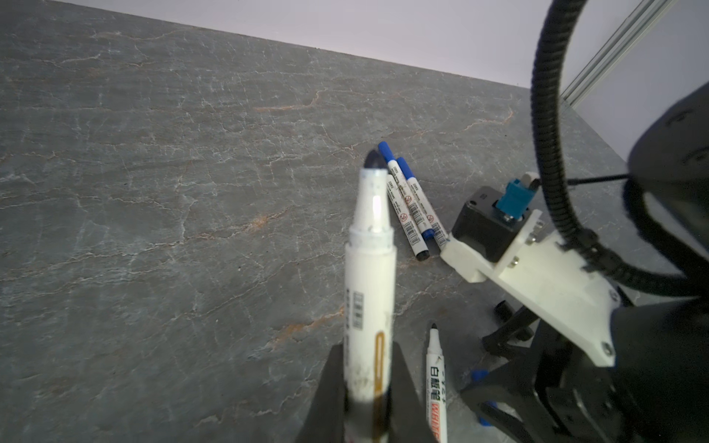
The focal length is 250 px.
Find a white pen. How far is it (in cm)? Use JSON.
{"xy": [370, 250], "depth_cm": 6.1}
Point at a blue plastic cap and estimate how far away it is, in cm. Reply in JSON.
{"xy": [385, 146], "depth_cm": 32.7}
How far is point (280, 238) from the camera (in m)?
0.234
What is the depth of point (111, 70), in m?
0.304
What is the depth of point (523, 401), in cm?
12.8
